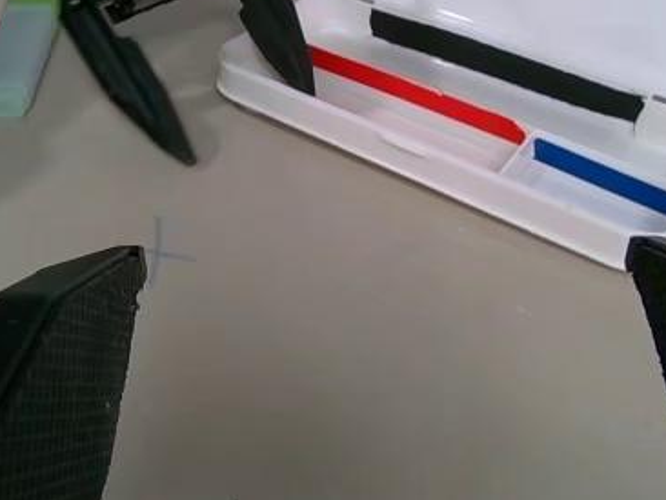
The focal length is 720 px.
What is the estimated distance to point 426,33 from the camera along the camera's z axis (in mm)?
331

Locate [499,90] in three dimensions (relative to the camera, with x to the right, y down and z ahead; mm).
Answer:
(75, -72, 320)

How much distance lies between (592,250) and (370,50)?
0.15m

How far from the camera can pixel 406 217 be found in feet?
0.87

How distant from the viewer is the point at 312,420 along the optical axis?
0.674ft

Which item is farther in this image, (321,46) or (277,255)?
(321,46)

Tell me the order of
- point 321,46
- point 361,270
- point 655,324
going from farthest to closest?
point 321,46 → point 361,270 → point 655,324

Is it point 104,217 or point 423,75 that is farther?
point 423,75

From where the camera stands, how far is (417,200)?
10.69 inches

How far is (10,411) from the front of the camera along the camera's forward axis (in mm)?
64

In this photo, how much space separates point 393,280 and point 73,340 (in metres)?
0.17

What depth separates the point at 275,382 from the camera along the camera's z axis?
0.703 ft

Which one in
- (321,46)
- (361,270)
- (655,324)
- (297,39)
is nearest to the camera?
(655,324)

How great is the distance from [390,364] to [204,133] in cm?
13.2

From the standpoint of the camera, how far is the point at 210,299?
0.776 feet

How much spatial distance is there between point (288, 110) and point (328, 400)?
0.423ft

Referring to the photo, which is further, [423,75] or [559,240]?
[423,75]

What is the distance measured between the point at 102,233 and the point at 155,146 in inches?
1.99

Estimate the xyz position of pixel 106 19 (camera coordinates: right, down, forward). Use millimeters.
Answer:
(-85, -87, 265)

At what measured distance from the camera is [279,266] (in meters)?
0.25

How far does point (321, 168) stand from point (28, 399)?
0.22 meters

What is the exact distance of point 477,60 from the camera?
323 millimetres

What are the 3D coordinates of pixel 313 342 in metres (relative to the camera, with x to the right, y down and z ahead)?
(-0.006, 0.028, 0.226)
